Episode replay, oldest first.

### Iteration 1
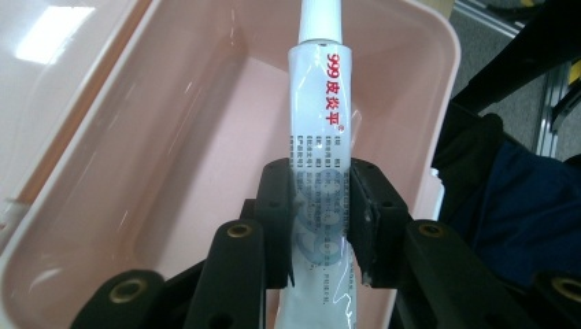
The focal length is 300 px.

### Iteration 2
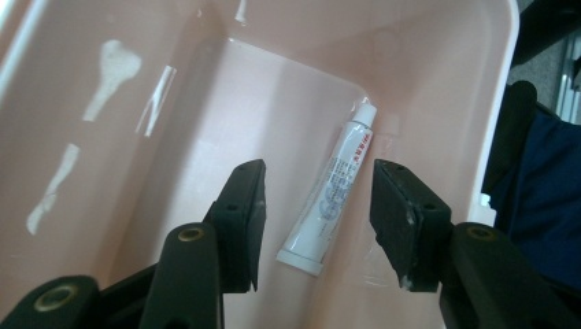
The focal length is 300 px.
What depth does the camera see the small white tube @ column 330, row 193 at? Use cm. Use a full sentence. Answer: From where the picture was taken, the small white tube @ column 330, row 193 is about 21.5 cm away.
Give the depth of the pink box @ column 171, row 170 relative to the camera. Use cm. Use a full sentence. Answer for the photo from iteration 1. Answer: The distance from the camera to the pink box @ column 171, row 170 is 24.7 cm.
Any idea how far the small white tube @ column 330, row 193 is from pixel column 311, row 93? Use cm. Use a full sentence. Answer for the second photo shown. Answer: The real-world distance between the small white tube @ column 330, row 193 and pixel column 311, row 93 is approximately 7.8 cm.
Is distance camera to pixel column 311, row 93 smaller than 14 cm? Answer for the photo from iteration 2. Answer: no
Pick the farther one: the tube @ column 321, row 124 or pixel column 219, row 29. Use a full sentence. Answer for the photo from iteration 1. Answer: Between the tube @ column 321, row 124 and pixel column 219, row 29, the greater distance from the camera belongs to pixel column 219, row 29.
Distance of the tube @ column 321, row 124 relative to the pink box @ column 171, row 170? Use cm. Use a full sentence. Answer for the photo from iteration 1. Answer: From the pink box @ column 171, row 170 to the tube @ column 321, row 124 it is 18.5 cm.
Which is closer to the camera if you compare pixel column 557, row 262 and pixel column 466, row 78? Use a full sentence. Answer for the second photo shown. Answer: Checking pixel column 557, row 262 against pixel column 466, row 78, the one with less depth is pixel column 466, row 78.
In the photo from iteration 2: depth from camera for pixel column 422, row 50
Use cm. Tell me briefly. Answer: Pixel column 422, row 50 sits 16.1 cm from the camera.
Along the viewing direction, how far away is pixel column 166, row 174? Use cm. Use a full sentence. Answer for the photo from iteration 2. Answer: Pixel column 166, row 174 lies at roughly 20.8 cm from the camera.
